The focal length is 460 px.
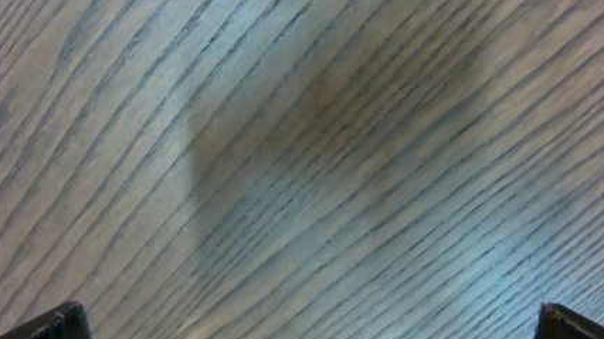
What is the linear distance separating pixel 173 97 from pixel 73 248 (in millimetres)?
84

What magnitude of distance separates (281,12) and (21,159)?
126 millimetres

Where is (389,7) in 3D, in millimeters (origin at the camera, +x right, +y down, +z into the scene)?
(33, -62, 174)

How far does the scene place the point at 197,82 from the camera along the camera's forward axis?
18.4 cm

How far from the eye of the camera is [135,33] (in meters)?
0.180

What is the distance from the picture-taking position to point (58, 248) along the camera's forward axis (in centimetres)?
20.6

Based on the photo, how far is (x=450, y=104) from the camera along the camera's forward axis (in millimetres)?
183

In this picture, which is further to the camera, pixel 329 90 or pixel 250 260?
pixel 250 260

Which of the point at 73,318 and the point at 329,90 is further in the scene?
the point at 329,90

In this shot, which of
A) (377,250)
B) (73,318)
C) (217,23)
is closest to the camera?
(73,318)

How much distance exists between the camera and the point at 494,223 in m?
0.196

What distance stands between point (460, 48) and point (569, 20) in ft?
0.140

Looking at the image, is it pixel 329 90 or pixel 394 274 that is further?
pixel 394 274

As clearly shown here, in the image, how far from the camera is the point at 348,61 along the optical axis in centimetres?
18.0

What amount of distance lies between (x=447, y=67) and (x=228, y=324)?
147 mm

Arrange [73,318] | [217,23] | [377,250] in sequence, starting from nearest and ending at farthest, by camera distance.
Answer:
[73,318] → [217,23] → [377,250]

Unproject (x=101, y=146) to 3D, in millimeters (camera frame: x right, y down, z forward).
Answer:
(-84, -9, 193)

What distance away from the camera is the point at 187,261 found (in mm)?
205

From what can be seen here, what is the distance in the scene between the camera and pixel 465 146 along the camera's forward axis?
18.7 cm

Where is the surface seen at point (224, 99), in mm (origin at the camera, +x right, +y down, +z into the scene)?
(-31, -28, 186)

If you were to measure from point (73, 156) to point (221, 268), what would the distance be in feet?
0.260

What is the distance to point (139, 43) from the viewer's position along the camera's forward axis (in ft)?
0.594

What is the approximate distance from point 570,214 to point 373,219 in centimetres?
8.4
